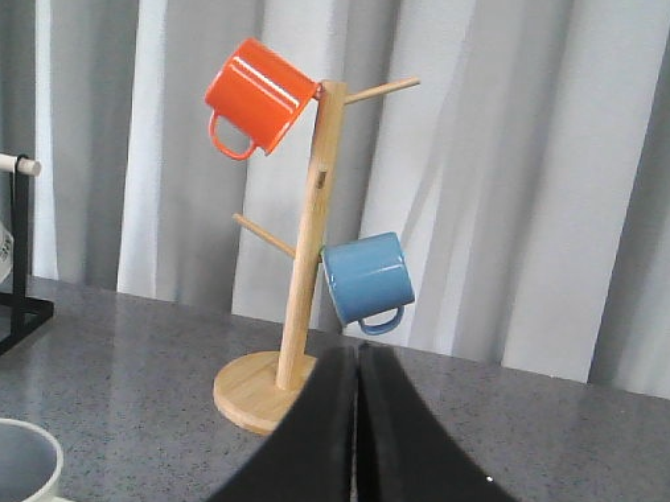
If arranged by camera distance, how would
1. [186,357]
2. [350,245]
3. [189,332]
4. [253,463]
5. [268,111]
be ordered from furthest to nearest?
[189,332], [186,357], [350,245], [268,111], [253,463]

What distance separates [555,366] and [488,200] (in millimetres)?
204

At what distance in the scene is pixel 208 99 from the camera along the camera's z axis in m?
0.51

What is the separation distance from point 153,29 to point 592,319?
0.54m

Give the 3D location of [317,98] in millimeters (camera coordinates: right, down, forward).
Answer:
(-14, -123, 521)

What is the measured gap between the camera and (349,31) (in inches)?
25.46

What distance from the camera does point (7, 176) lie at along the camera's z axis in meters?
0.61

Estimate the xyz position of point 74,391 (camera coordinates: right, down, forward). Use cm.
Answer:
(-22.2, 12.0, 57.0)

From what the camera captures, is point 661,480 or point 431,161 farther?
point 431,161

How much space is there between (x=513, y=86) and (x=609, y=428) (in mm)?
353

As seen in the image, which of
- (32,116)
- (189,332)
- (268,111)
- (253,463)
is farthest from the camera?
(32,116)

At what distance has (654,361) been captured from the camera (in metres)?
0.71

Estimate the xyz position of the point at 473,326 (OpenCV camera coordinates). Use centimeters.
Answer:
(15.9, 8.7, 74.3)

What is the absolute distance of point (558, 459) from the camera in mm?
580

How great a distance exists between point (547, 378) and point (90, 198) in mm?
558

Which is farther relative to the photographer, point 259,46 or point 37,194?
point 37,194

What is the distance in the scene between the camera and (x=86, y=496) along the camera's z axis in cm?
45.7

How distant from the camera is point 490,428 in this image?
611 millimetres

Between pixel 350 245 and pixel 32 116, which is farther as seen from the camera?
pixel 32 116

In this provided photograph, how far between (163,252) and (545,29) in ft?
1.55

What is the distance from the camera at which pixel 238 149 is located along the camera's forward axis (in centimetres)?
74.2

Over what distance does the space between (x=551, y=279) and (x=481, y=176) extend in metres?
0.14

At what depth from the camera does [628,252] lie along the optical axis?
27.17 inches
